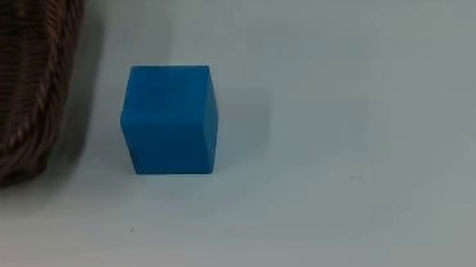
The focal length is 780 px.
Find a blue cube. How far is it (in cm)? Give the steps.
Position in the image: (169, 110)
Opposite edges: (168, 66), (168, 173)
Size in pixels = 173 - 66 = 107 px
True size: about 6.7 cm
Distance = focal length * true size / size in pixels = 780 * 6.7 / 107 = 48.8 cm
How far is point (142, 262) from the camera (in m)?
0.458
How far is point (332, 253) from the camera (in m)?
0.461
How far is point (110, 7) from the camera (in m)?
0.608
